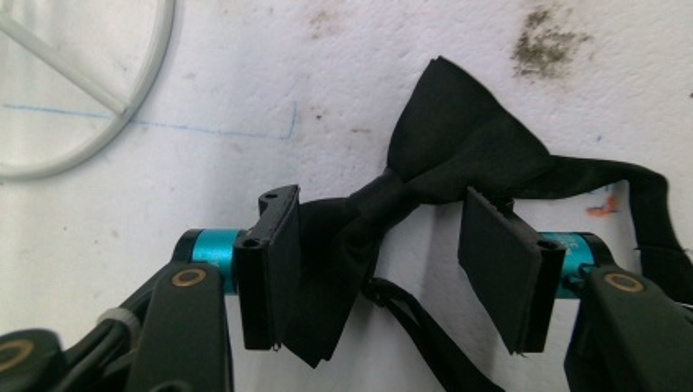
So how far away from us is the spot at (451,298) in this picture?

~11.7 centimeters

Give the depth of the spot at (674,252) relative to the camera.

~9.9 centimeters

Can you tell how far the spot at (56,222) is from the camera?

~14.3 centimeters

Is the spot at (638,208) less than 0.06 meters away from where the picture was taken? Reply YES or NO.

NO

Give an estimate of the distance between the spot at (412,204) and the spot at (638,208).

~6.7 centimeters

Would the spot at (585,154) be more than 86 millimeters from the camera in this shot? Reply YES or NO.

YES

